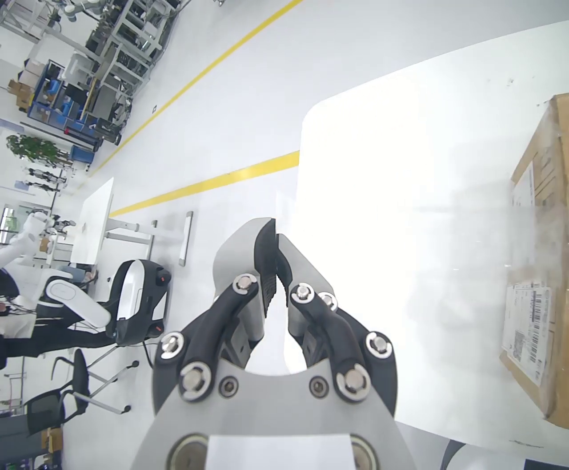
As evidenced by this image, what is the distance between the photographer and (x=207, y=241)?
163.4cm

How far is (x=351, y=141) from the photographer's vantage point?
0.407m

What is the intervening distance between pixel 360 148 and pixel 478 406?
41.8cm

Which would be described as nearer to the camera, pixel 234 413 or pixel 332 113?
pixel 234 413

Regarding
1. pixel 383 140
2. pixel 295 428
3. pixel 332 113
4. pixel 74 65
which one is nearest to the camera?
pixel 295 428

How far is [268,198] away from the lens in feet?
4.409

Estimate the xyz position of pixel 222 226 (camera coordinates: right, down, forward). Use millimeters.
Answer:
(-393, -84, 1565)

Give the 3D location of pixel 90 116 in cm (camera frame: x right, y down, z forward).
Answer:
(-358.0, -231.7, 381.0)

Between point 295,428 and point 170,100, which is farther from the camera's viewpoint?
point 170,100

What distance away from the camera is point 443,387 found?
10.21 inches

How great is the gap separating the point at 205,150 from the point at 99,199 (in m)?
0.928

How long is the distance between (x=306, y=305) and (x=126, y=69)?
16.816 ft

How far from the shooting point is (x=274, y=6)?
1715 mm

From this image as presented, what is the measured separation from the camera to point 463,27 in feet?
2.742

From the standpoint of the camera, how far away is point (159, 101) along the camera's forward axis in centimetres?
291.3

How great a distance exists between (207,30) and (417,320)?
358.9 cm

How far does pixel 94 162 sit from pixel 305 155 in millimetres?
6251

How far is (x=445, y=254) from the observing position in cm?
28.8

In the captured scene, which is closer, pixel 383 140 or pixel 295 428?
pixel 295 428

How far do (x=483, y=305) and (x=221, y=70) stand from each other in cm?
261.1

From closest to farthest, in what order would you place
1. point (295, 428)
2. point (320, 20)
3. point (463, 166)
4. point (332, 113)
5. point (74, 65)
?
point (295, 428)
point (463, 166)
point (332, 113)
point (320, 20)
point (74, 65)

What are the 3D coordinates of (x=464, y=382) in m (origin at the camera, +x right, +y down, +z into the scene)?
(0.239, 0.185, 0.248)

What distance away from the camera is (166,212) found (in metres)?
2.137
